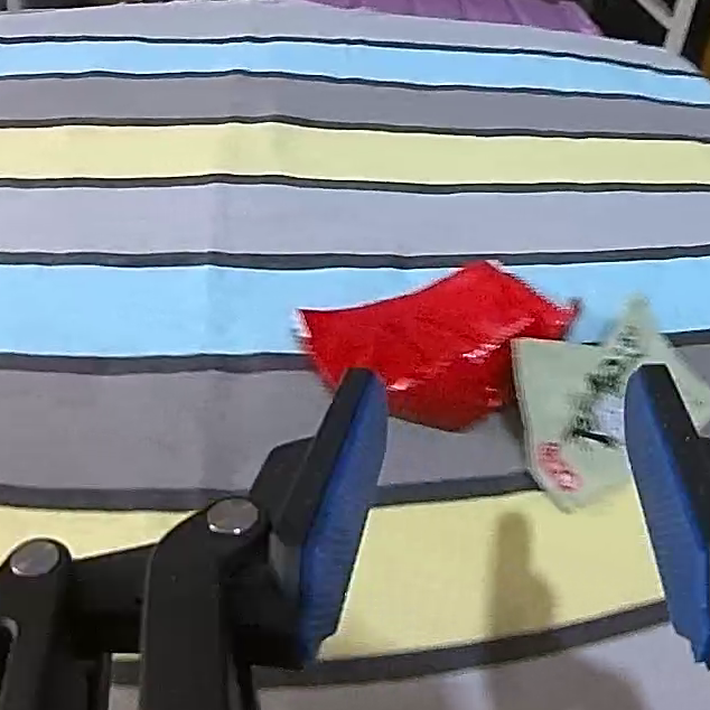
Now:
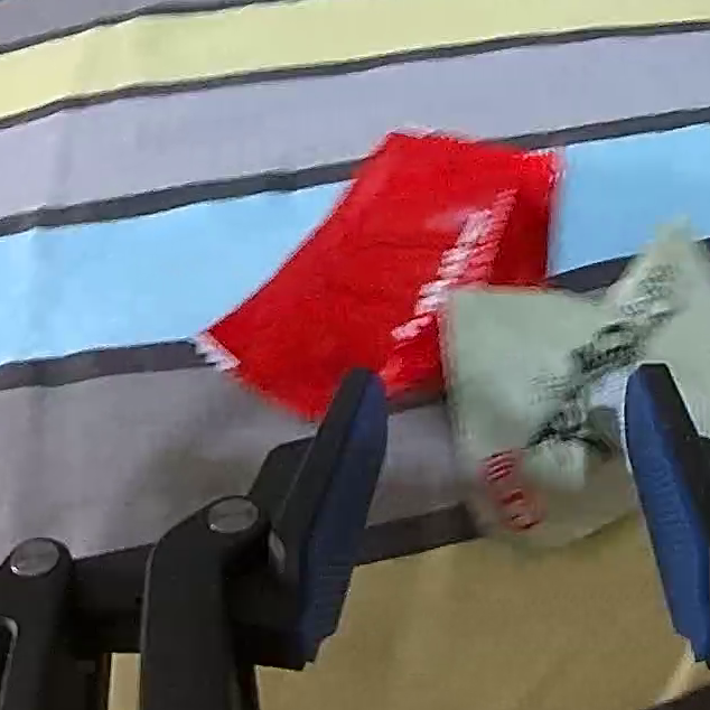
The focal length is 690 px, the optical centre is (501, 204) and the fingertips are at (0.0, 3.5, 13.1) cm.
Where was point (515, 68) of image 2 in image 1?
[556, 206]
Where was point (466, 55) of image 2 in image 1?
[521, 192]
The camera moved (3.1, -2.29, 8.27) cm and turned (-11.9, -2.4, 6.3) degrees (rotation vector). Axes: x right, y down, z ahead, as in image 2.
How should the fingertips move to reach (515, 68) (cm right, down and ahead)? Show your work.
In image 1: (556, 206)
Lens distortion: small
Corrected for the turn = (556, 206) rotated by (11.9, 2.4, -6.3) degrees = (579, 53)
Parallax in x = 579 - 515 = 64 px
Pixels from centre = 579 - 501 = 78 px
Depth = (focal length · move right - pixels from centre · move ahead) / parallax = (690 · 3.1 - 78 · 8.27) / 64 = (2139 - 645.06) / 64 = 1493.94 / 64 = 23.3 cm
Right of the camera = (x - centre x) · depth / focal length = (515 - 501) · 23.3 / 690 = 0.5 cm
Down from the camera = (y - centre y) · depth / focal length = (68 - 204) · 23.3 / 690 = -4.6 cm
Offset = (right, down, depth) - fingertips = (0.5, -4.6, 23.3) - (0.0, 3.5, 13.1) = (0.5, -8.1, 10.2) cm
Between the fingers? no
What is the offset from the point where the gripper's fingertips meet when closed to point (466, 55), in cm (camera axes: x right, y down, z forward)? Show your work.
In image 1: (521, 192)
Lens distortion: small
Corrected for the turn = (521, 192) rotated by (11.9, 2.4, -6.3) degrees = (541, 42)
Parallax in x = 541 - 466 = 75 px
Pixels from centre = 541 - 501 = 40 px
Depth = (focal length · move right - pixels from centre · move ahead) / parallax = (690 · 3.1 - 40 · 8.27) / 75 = (2139 - 330.8) / 75 = 1808.2 / 75 = 24.1 cm
Right of the camera = (x - centre x) · depth / focal length = (466 - 501) · 24.1 / 690 = -1.2 cm
Down from the camera = (y - centre y) · depth / focal length = (55 - 204) · 24.1 / 690 = -5.2 cm
Offset = (right, down, depth) - fingertips = (-1.2, -5.2, 24.1) - (0.0, 3.5, 13.1) = (-1.2, -8.7, 11.0) cm
Between the fingers? no
